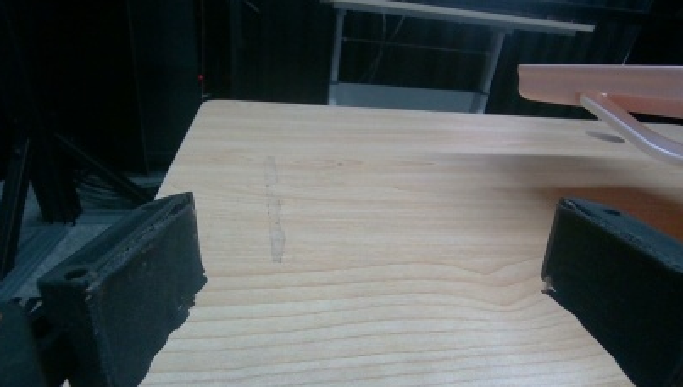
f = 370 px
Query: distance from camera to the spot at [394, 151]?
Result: 15.5 in
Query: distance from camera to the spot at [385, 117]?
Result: 19.6 in
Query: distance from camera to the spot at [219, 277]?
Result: 7.9 in
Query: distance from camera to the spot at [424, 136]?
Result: 17.4 in
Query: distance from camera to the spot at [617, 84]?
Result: 11.2 in
